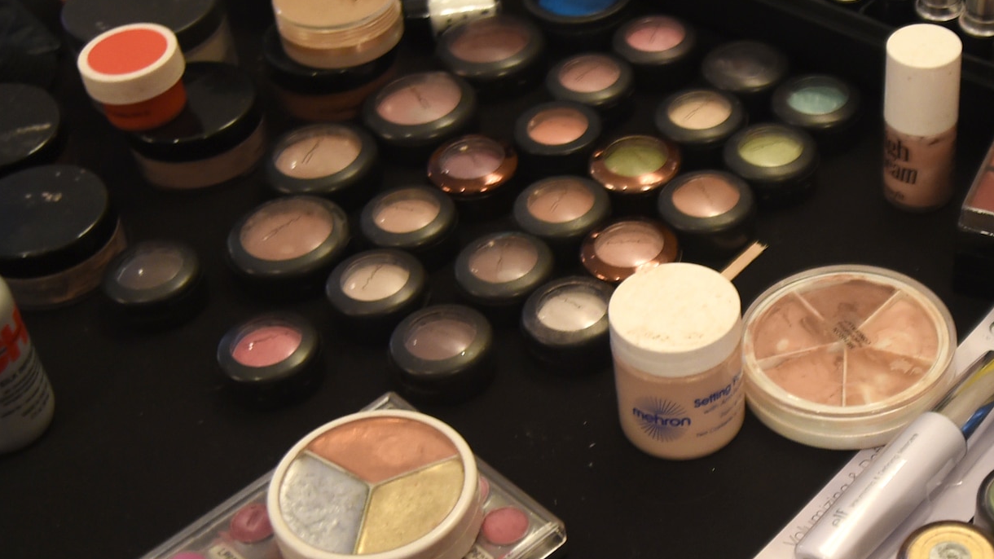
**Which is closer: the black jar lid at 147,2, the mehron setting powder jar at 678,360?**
the mehron setting powder jar

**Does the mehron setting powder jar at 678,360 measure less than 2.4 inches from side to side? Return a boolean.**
true

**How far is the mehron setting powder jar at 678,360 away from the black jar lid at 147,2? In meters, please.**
0.321 meters

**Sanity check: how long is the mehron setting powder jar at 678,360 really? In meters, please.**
0.070 meters

